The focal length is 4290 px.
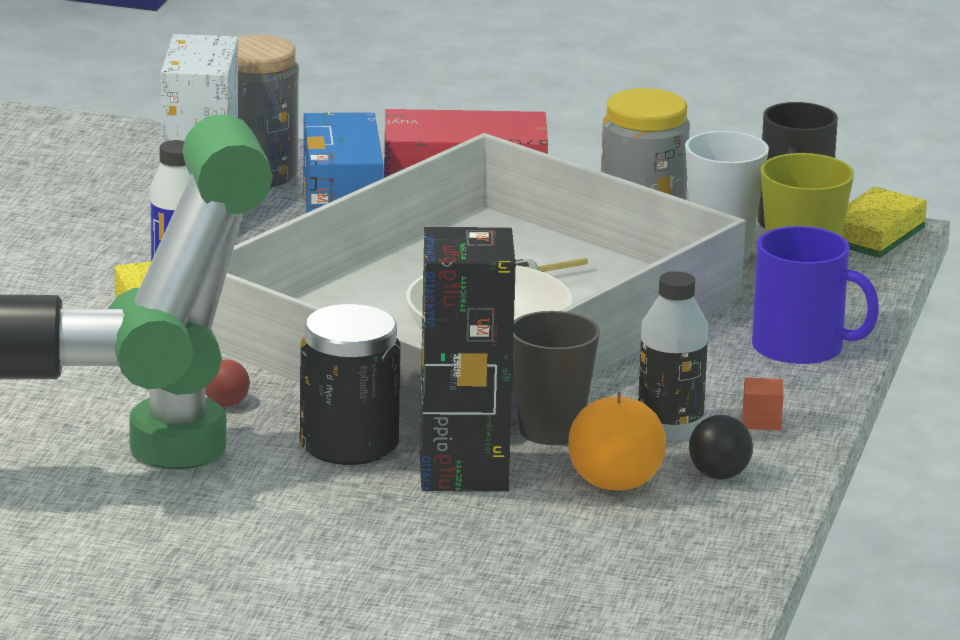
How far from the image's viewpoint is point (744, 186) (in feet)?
12.75

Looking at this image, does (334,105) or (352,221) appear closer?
(352,221)

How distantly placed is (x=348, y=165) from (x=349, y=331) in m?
0.43

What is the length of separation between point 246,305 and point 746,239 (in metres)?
0.51

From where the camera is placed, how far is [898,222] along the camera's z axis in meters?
3.96

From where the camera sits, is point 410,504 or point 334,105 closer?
point 410,504

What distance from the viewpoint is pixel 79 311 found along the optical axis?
343.6cm

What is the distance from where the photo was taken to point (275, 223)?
156.85 inches

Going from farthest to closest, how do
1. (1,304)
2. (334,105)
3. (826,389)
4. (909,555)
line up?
1. (334,105)
2. (909,555)
3. (826,389)
4. (1,304)

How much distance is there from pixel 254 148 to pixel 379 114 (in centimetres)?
261.4

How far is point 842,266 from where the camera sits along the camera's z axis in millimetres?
3717

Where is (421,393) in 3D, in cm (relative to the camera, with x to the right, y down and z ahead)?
(-4.8, 6.0, 351.9)

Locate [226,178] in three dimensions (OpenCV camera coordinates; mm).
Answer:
(-202, -113, 3430)

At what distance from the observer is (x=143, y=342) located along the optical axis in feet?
11.19

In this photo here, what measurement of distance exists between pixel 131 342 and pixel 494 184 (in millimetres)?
678

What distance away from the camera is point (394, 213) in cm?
391.5

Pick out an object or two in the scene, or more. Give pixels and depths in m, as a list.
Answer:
- ball [720,447]: 3.502 m
- jar [647,139]: 3.965 m

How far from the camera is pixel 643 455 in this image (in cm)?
347.3
